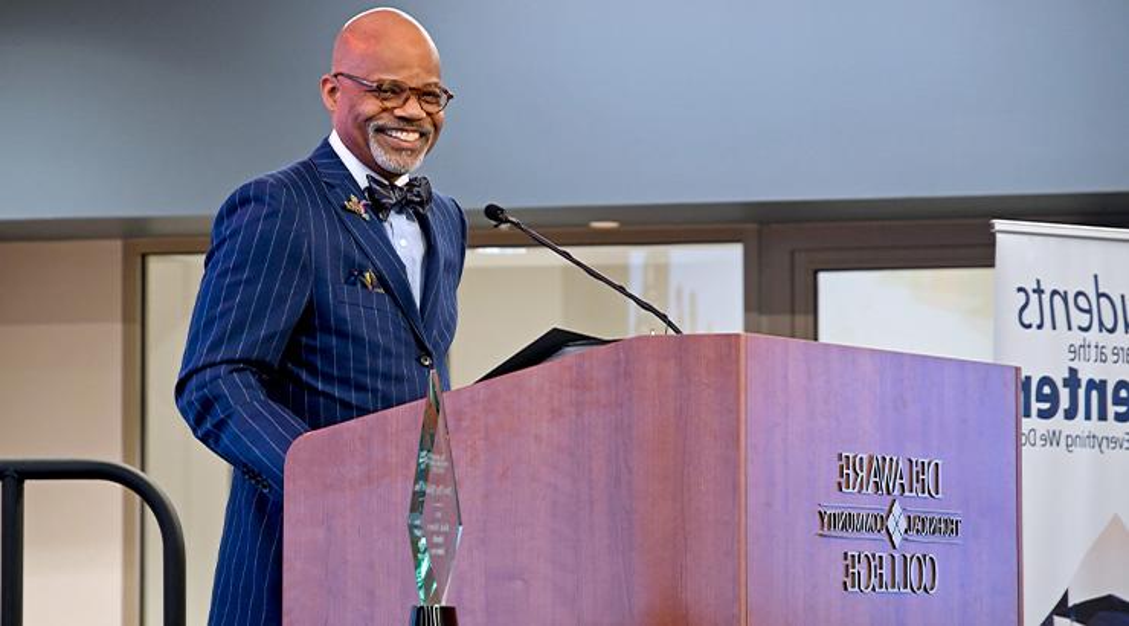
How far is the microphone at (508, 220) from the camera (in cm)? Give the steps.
Edge pixels: (485, 207), (682, 334)
Physical size across the line of sight ~ 34.8 cm
Apparent size = sqrt((682 - 485)**2 + (334 - 207)**2) = 234 px
Focal length ~ 3600 px
Distance from the camera = focal length * physical size / apparent size = 3600 * 34.8 / 234 = 535.4 cm
